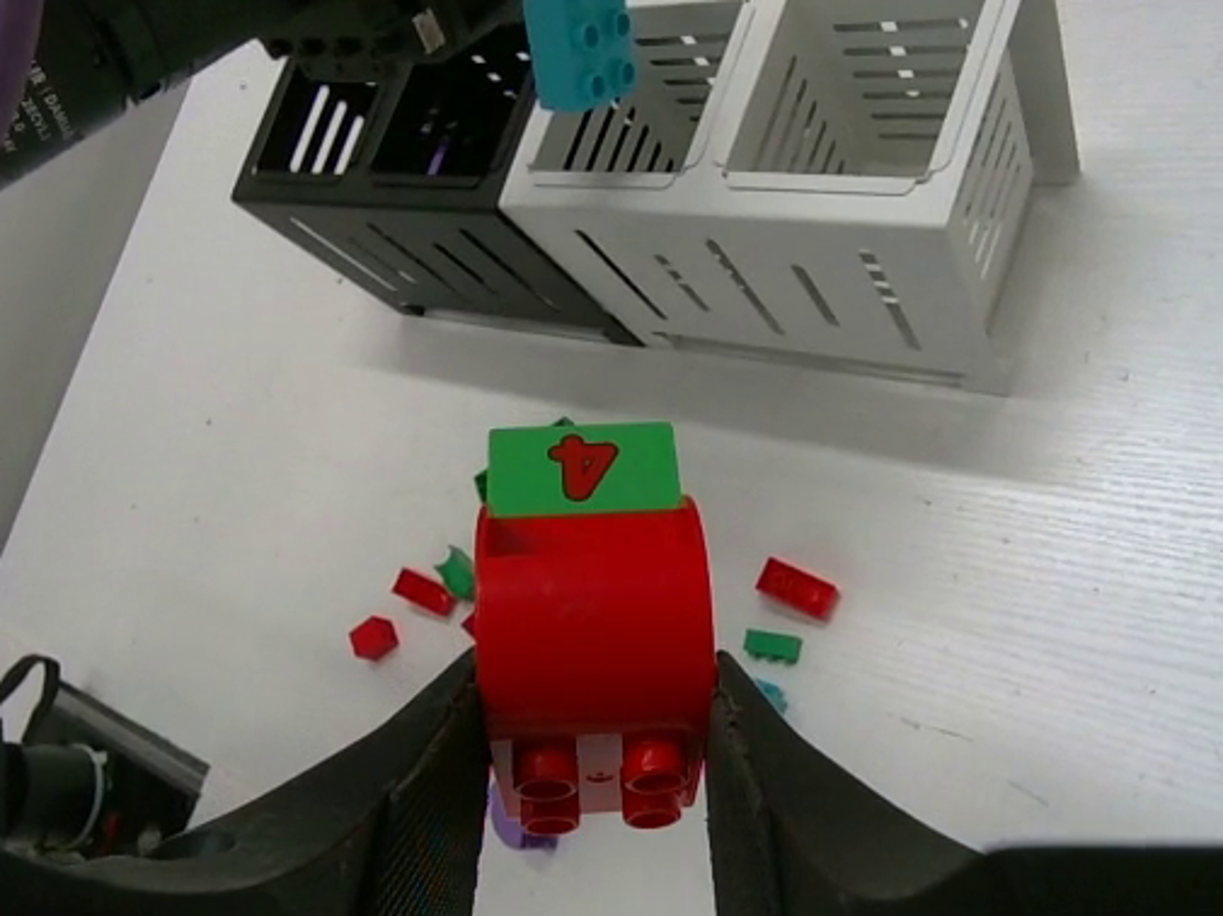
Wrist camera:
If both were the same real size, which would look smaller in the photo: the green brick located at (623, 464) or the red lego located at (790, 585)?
The red lego

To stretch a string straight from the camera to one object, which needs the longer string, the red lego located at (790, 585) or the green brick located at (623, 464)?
The red lego

